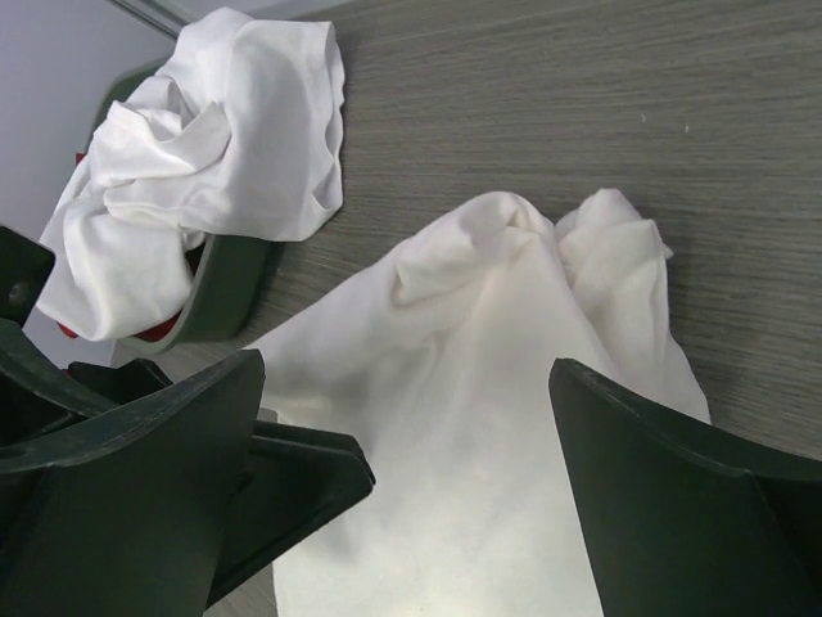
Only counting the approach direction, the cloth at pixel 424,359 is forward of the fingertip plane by 0.05m.
